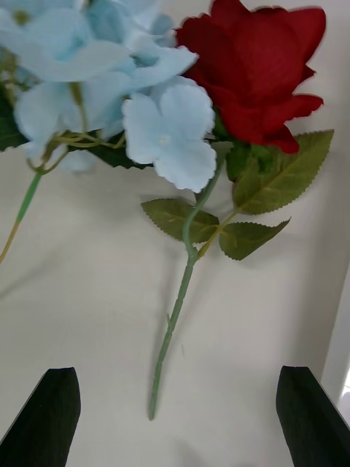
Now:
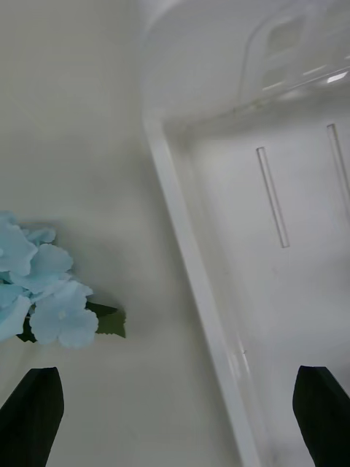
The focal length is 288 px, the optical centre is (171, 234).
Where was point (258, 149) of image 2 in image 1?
out of view
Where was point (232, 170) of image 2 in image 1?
out of view
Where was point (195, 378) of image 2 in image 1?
[290, 319]
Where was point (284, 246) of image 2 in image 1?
out of view
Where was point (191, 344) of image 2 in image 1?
[304, 282]
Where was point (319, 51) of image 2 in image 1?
out of view
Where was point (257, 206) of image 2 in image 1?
out of view
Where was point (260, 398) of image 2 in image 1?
out of view
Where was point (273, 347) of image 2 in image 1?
out of view
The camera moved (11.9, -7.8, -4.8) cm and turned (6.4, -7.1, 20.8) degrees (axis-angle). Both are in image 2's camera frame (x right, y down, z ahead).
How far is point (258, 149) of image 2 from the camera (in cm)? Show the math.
Same point in image 1: out of view, so can't triangulate
Estimated depth ≈ 20.6 cm
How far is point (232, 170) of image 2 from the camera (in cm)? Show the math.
Same point in image 1: out of view, so can't triangulate
Estimated depth ≈ 21.2 cm
